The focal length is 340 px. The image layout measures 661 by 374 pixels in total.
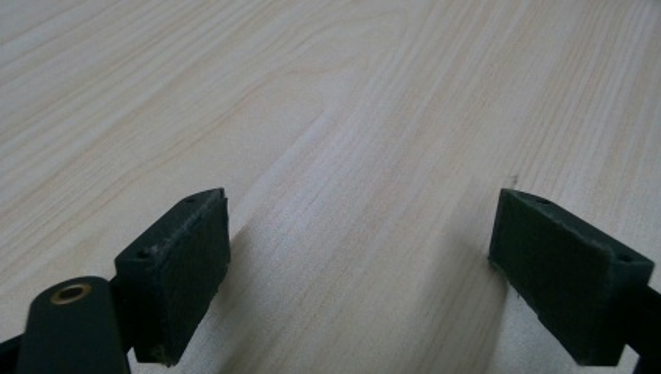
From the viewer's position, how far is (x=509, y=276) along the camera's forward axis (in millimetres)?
88

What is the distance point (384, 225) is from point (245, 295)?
4.7cm

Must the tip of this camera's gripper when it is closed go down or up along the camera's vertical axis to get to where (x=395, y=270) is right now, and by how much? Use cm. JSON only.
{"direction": "down", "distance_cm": 1.7}

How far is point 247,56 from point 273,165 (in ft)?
0.188

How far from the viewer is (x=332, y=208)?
110 mm

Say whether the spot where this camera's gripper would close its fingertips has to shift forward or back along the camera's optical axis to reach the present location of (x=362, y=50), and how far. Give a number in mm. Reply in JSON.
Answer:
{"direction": "forward", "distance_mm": 32}

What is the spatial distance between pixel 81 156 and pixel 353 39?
116mm

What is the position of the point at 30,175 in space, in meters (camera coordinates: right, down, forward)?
(-0.104, -0.004, 0.116)

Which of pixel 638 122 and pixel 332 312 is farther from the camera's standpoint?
pixel 638 122

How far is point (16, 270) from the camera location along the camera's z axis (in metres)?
0.101

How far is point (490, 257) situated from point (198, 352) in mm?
87

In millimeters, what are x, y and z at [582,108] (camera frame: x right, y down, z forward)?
(98, -31, 131)

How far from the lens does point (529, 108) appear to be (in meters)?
0.131

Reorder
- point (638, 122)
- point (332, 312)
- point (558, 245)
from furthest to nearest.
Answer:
point (638, 122) > point (332, 312) > point (558, 245)

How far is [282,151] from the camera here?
4.75 inches

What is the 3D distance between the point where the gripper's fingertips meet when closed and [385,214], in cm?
0.9

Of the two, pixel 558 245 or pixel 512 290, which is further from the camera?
pixel 512 290

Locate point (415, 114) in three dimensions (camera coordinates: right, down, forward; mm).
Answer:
(32, -28, 129)

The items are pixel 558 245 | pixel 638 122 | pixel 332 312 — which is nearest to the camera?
pixel 558 245

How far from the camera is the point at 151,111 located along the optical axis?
130 millimetres

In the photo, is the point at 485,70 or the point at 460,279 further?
the point at 485,70

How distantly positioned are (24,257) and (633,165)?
203 millimetres

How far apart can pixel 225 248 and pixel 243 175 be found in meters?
0.033

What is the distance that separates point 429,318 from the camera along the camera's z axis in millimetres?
94

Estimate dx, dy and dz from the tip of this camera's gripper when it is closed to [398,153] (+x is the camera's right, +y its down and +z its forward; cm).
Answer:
(1.4, -1.9, 0.7)

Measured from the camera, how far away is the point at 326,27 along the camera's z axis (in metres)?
0.153

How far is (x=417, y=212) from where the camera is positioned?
0.110m
